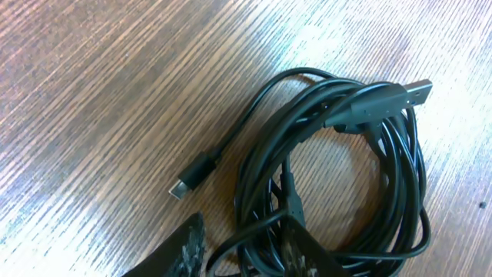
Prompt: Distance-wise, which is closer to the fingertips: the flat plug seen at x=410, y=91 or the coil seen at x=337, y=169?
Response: Closer one's the coil.

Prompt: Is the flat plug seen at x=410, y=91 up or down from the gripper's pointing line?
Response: Move the gripper up.

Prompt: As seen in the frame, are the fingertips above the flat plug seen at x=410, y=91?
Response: No.

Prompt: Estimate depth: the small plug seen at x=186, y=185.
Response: It's 11 cm away.

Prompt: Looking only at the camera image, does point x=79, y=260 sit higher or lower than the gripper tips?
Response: Point x=79, y=260 is lower in the camera image.

